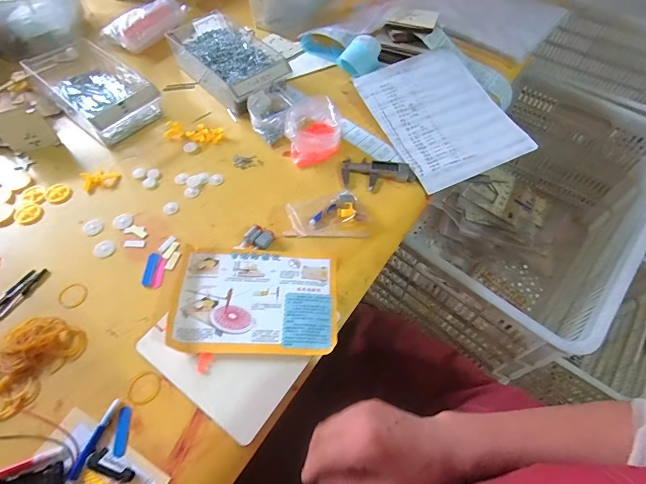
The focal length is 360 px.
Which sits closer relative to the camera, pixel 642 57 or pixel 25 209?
pixel 25 209

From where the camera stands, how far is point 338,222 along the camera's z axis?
0.52 m

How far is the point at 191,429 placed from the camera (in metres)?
0.38

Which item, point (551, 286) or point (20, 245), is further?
point (551, 286)

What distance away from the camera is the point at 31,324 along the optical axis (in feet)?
1.44

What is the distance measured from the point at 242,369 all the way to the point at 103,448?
157 mm

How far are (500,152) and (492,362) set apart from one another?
393 millimetres

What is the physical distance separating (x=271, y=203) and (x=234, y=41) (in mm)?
379

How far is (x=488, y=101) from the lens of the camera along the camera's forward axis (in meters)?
0.64

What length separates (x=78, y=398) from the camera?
40.3 centimetres

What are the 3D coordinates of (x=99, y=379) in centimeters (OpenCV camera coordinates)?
(-25.8, 15.8, 41.4)

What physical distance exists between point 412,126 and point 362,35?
8.51 inches

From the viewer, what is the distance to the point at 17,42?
2.456 ft

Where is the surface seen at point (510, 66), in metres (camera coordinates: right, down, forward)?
(0.384, -0.360, 0.737)

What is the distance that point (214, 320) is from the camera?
0.44 m

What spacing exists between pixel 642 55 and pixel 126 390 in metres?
1.53

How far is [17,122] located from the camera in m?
0.58

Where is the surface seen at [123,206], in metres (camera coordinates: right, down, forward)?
(-0.305, -0.054, 0.547)

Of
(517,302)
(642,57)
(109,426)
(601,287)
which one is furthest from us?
(642,57)

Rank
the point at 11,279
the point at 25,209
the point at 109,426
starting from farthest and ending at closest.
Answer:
the point at 25,209 > the point at 11,279 > the point at 109,426

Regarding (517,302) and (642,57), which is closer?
(517,302)

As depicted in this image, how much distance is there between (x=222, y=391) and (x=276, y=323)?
0.312 feet

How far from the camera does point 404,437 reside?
1.057 feet
